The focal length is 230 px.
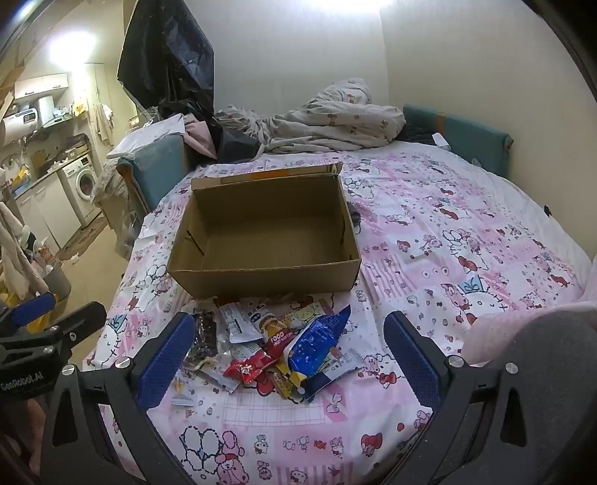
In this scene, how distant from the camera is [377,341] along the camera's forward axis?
0.918 feet

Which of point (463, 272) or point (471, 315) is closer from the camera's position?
point (471, 315)

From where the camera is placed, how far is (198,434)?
0.188 metres

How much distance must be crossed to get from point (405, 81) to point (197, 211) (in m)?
1.770

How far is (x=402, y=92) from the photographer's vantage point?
4.318 ft

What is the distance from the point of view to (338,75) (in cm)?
139.7

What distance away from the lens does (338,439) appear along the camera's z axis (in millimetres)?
178

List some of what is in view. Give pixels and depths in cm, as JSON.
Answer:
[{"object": "blue bag", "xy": [317, 343], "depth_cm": 24.7}, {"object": "teal headboard", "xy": [459, 142], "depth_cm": 86.6}]

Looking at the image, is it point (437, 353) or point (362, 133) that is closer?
point (437, 353)

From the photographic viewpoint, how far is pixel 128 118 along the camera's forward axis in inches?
97.56

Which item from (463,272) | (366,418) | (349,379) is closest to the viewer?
(366,418)

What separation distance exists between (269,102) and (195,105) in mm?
727

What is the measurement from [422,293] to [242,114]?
1.255 meters

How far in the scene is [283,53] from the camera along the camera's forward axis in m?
1.284

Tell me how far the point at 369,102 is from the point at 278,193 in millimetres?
1205

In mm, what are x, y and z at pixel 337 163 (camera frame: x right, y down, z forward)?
(96, -167, 426)

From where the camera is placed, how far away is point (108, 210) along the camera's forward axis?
0.817 metres

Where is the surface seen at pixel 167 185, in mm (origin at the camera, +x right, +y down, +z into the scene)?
(-460, -238, 761)
